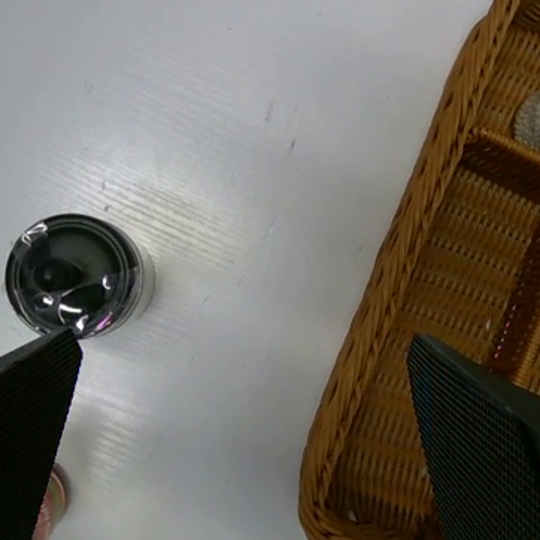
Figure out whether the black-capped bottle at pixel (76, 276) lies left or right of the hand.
Left.
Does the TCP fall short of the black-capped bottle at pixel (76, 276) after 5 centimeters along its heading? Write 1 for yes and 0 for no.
1
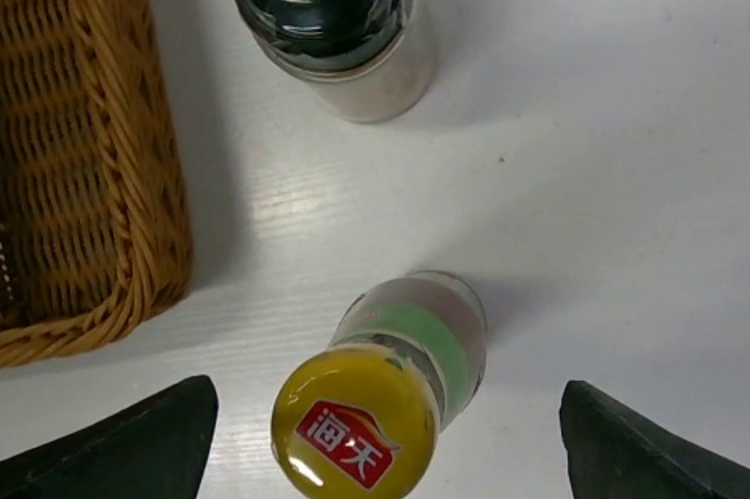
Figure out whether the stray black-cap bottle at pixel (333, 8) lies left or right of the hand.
Left.
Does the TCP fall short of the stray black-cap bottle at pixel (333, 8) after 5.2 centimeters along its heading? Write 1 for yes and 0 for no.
1
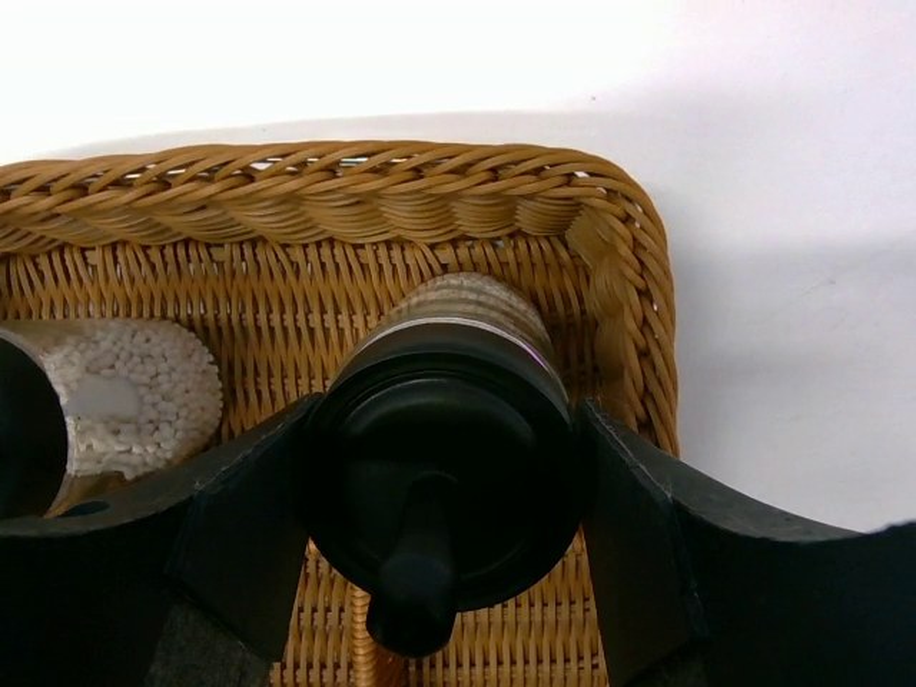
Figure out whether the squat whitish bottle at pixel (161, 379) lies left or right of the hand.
Left.
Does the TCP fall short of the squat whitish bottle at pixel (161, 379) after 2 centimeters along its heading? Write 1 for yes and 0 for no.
1
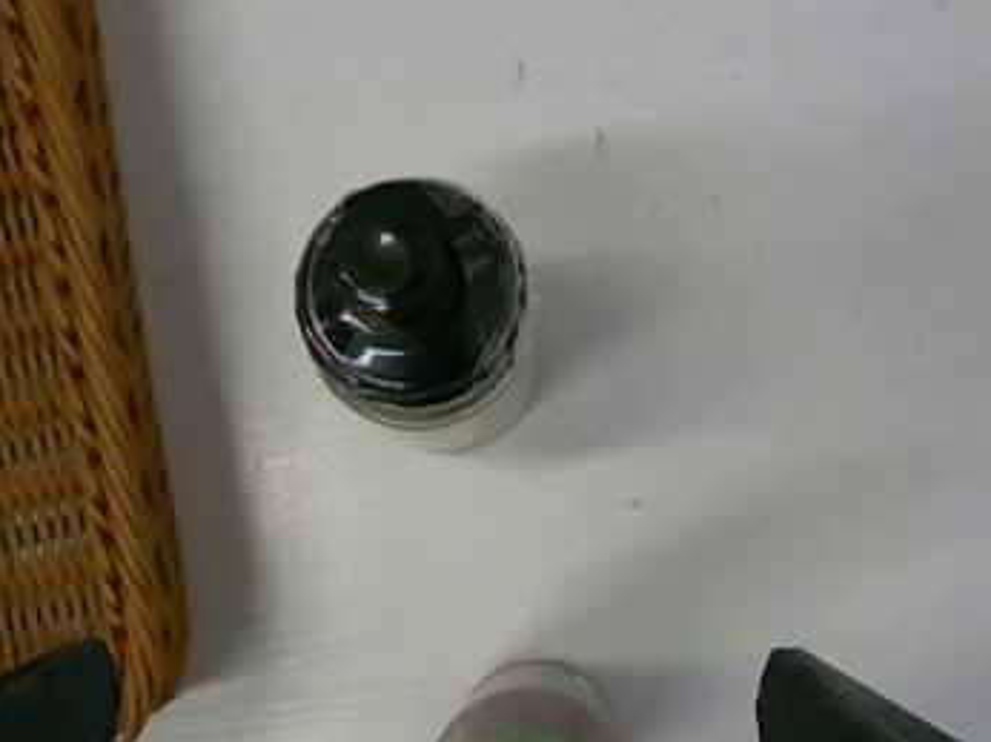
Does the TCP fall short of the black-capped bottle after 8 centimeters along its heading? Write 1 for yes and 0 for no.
1
